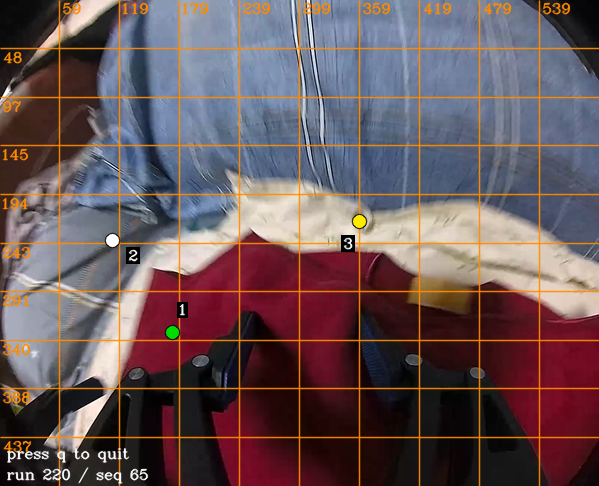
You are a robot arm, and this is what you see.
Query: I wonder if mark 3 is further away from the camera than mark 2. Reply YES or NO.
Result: NO.
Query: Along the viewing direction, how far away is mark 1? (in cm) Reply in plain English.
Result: About 13.2cm from the camera.
